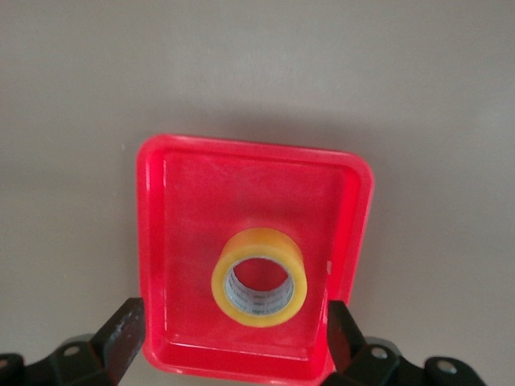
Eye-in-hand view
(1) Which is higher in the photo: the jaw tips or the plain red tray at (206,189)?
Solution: In the photo, the plain red tray at (206,189) appears higher than the jaw tips.
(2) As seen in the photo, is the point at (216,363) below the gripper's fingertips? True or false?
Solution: True.
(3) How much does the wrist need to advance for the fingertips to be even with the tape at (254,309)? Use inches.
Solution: Approximately 8.3 in.
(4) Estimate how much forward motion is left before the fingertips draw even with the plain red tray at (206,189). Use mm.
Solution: Around 229 mm to go.
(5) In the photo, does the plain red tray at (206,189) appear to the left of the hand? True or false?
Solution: true
